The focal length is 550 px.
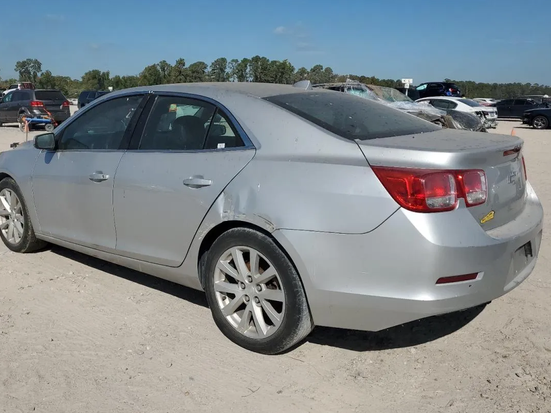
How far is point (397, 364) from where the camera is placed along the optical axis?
10.7 feet

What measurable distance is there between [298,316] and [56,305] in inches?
78.7

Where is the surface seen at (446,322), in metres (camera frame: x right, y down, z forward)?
(1.16, 0.79, 3.79)

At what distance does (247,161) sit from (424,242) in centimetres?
115

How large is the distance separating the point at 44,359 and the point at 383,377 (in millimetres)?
1995

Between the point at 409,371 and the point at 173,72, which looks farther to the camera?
the point at 173,72

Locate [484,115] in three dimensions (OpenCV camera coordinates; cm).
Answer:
(857, -373, 2276)

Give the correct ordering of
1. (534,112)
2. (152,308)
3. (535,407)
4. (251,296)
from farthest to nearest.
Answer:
(534,112), (152,308), (251,296), (535,407)

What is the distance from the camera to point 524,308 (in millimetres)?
3960

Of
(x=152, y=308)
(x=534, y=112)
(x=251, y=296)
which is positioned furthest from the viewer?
(x=534, y=112)

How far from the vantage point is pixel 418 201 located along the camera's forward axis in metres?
2.75

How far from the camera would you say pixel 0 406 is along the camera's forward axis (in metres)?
2.80

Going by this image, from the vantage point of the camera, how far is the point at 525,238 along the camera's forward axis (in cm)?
318

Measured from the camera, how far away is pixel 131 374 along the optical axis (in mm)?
3121

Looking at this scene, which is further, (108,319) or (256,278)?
(108,319)

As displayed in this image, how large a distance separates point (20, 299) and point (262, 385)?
2194mm

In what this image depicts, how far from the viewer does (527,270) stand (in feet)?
10.9

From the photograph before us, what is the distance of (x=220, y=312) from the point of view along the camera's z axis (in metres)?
3.46

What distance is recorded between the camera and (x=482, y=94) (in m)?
73.9

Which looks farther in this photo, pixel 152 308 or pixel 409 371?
pixel 152 308

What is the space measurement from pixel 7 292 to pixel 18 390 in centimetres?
156

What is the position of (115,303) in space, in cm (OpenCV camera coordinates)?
(-120, 73, 409)

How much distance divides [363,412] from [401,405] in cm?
21
